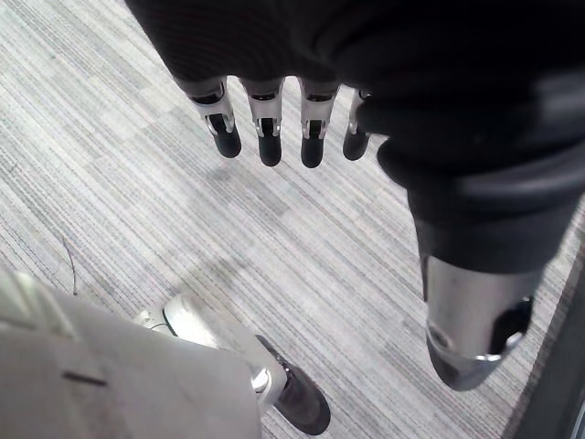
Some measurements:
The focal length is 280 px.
Say which is more distant from the camera: the surface at [105, 320] or the surface at [178, 249]. The surface at [178, 249].
Say which is more distant from the camera: the surface at [423, 408] or the surface at [149, 100]. The surface at [149, 100].
Say which is more distant from the camera: the surface at [15, 276] or the surface at [532, 367]. The surface at [532, 367].
How much distance separates the camera from the surface at [144, 65]? A rough figure will do. Say it as you would aloud. Six hundred twenty millimetres.
